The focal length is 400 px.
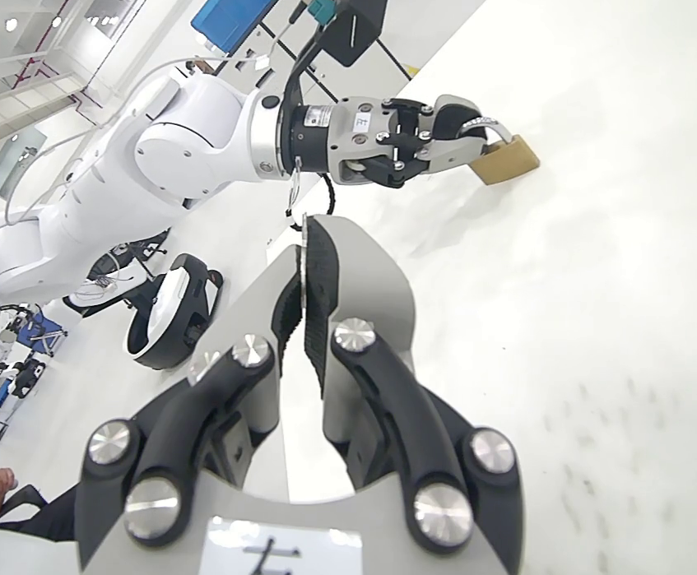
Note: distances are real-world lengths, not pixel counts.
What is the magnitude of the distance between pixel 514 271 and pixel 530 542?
0.15m

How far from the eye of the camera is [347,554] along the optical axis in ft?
0.19

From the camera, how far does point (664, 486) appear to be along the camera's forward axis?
17.8 centimetres

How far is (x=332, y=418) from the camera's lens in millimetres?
94

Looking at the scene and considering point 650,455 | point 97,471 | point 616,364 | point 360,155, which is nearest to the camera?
point 97,471

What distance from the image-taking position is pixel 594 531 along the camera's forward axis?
186 mm

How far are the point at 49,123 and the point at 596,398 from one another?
6680 millimetres

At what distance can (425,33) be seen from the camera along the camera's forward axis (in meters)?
2.32

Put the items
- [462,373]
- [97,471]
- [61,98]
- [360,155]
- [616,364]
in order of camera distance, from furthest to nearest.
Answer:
[61,98], [360,155], [462,373], [616,364], [97,471]

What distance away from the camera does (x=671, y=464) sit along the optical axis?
0.18 m

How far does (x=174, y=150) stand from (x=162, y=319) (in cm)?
203.3

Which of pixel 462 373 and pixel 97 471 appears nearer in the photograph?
pixel 97 471

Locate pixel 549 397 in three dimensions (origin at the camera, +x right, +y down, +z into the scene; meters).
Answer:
(0.103, 0.055, 0.227)

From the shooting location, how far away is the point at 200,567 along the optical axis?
0.05 metres

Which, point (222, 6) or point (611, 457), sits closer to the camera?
point (611, 457)

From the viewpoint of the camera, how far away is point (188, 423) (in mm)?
69

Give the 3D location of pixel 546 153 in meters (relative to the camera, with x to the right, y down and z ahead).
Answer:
(0.151, -0.104, 0.315)

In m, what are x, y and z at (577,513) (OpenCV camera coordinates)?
(0.099, 0.097, 0.194)

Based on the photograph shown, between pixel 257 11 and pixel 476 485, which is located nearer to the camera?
pixel 476 485

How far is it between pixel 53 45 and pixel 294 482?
6.86m

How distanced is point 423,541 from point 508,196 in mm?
304

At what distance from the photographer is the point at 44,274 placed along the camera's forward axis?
364mm

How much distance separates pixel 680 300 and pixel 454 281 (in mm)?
132
